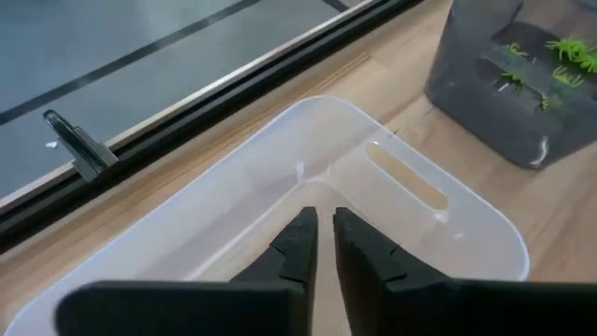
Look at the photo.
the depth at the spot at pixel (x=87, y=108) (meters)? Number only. 1.384
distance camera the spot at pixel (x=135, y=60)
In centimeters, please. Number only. 153.9
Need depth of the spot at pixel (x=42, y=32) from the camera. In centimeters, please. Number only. 161.7
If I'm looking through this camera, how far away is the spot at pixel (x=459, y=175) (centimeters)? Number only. 24.7
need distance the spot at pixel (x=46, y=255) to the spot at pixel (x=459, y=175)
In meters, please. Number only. 0.320
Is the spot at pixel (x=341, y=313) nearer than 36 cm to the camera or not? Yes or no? yes
